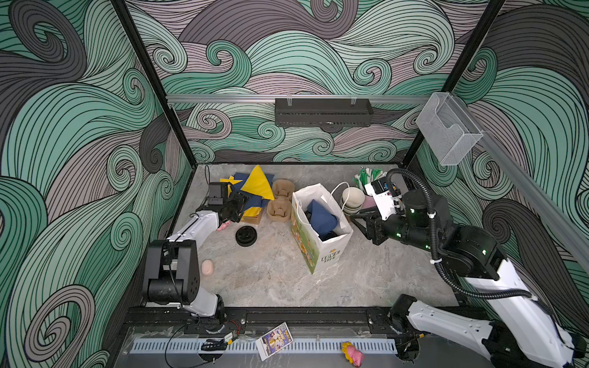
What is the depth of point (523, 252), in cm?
65.1
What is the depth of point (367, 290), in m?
0.816
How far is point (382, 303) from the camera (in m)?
0.790
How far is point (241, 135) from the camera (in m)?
1.149
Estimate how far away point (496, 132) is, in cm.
73.2
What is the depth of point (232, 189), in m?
1.054
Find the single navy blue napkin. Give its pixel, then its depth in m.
(323, 222), 0.773 m
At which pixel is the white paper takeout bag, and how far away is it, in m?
(322, 230), 0.758 m
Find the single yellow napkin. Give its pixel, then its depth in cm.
(256, 183), 105.7 cm
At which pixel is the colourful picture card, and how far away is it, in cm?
(270, 343), 69.5 cm
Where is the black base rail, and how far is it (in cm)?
(312, 320), 76.2 cm
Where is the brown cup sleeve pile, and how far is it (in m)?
(279, 208), 1.014 m
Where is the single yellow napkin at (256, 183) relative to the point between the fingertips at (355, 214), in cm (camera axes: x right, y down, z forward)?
-33.5, -8.1, 45.4
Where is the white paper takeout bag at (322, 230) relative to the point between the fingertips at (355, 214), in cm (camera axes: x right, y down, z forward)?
-6.6, 7.7, 15.5
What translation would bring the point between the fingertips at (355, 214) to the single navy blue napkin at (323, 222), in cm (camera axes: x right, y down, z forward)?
-6.2, 5.3, 16.9
